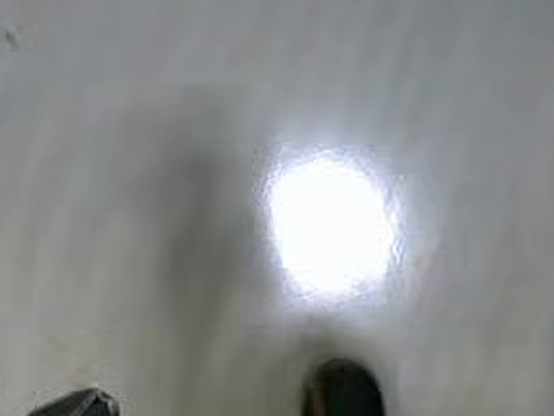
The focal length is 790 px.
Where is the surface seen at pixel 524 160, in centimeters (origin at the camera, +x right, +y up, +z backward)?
(20.6, 3.8, -65.6)

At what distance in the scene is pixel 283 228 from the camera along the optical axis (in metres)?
0.665

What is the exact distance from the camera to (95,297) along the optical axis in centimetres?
67.3

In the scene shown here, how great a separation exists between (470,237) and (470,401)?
0.462ft

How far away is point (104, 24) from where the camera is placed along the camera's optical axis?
2.187ft

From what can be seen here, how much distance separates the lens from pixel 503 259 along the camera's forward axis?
2.183 ft

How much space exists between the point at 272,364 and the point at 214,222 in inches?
5.24

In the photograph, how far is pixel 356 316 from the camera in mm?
666

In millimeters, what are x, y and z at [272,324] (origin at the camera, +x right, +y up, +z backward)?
(-4, -101, -669)

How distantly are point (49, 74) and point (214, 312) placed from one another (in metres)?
0.242

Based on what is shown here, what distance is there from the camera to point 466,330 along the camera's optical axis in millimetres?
664

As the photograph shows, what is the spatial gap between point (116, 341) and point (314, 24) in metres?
0.315

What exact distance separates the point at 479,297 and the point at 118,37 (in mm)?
374

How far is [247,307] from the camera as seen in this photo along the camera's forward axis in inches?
26.38

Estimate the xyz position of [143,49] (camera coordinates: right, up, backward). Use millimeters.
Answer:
(-110, 129, -663)

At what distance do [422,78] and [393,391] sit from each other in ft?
0.868

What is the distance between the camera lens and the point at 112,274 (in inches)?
26.47

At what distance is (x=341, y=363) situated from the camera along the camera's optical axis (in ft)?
2.157
